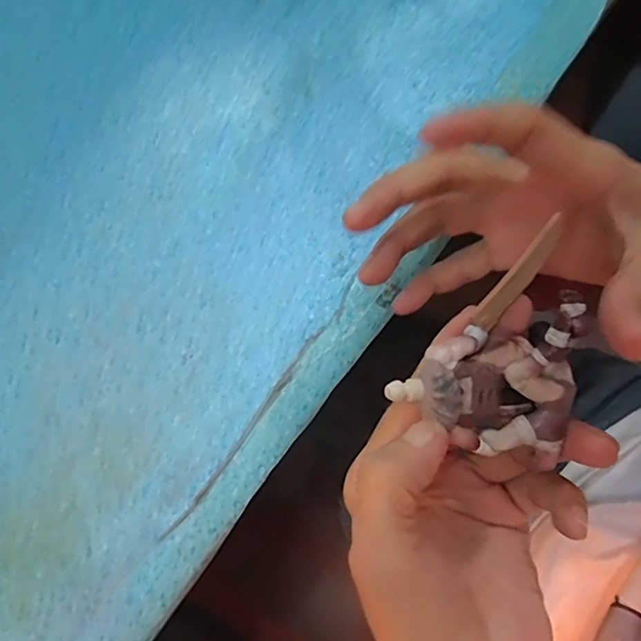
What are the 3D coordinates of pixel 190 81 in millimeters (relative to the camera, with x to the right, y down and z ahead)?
(-68, -126, 269)

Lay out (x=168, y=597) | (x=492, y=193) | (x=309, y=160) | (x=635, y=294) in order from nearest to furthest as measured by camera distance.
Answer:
(x=635, y=294), (x=492, y=193), (x=168, y=597), (x=309, y=160)

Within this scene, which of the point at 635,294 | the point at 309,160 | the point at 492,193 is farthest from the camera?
the point at 309,160

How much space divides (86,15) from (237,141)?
4.44 inches

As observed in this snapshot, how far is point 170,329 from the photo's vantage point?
251mm

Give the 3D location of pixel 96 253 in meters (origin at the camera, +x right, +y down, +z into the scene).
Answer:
(-0.110, -0.033, 0.256)

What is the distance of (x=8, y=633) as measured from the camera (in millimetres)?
233

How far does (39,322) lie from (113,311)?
0.036 metres

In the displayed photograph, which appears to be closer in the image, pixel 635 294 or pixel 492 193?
pixel 635 294

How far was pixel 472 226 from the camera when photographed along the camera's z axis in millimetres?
222

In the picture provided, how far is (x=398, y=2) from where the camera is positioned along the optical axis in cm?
27.0

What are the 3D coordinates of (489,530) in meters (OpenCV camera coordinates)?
(0.062, 0.077, 0.200)

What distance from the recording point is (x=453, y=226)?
0.220m

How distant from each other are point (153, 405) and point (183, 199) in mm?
102

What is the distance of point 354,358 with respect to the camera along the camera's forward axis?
0.250m

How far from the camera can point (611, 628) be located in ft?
0.971

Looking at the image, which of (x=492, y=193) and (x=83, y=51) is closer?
(x=492, y=193)

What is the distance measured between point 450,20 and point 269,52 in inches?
3.85

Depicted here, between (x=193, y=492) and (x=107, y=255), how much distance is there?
120 millimetres

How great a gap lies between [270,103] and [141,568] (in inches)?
8.94

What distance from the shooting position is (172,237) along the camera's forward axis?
10.13 inches

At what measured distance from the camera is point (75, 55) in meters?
0.269

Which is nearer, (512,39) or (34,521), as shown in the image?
(34,521)
